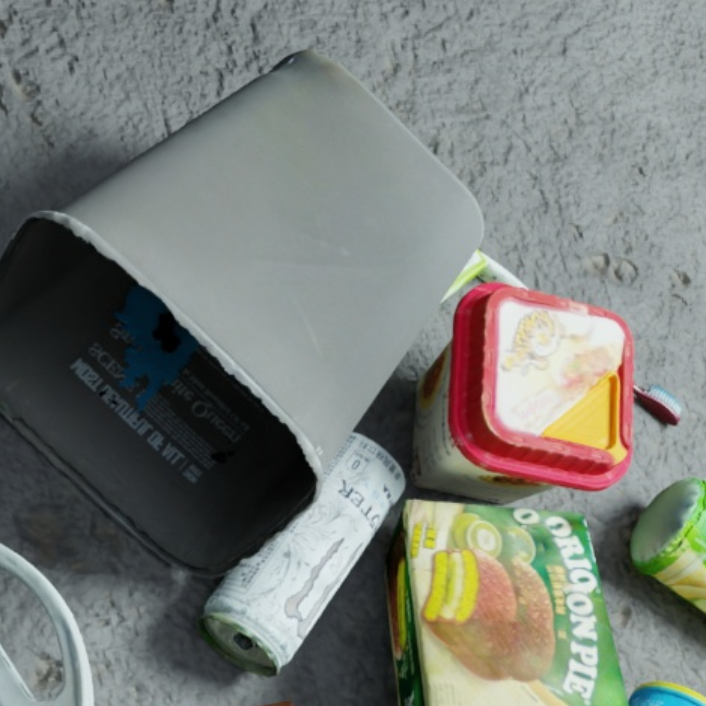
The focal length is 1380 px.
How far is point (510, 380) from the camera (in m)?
0.781
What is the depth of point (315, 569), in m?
0.777
